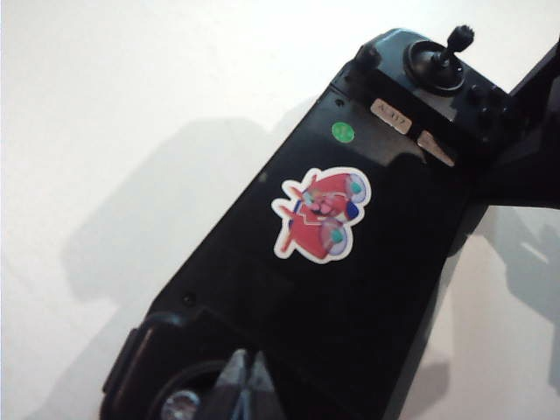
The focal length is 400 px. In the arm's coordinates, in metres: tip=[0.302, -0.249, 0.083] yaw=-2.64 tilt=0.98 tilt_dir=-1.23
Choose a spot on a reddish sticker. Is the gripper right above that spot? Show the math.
Reddish sticker: at (319, 213)
Where the gripper would land: (221, 381)
Error right in the picture ≈ 0.030 m
Error up in the picture ≈ 0.060 m
Picture right, in the arm's axes = (cos(yaw), sin(yaw)) = (cos(-2.64), sin(-2.64)) = (-0.877, -0.481)
Picture up, in the arm's axes = (-sin(yaw), cos(yaw)) = (0.481, -0.877)
Move = error right × picture right + error up × picture up = 0.030 × (-0.877, -0.481) + 0.060 × (0.481, -0.877) = (0.003, -0.067) m
Goal = tip + move = (0.302, -0.249) + (0.003, -0.067) = (0.305, -0.316) m
Distance to move = √(0.003² + (-0.067)²) = 0.067 m
Lined up (within 0.02 m)? 0.067 ≥ 0.02, so no
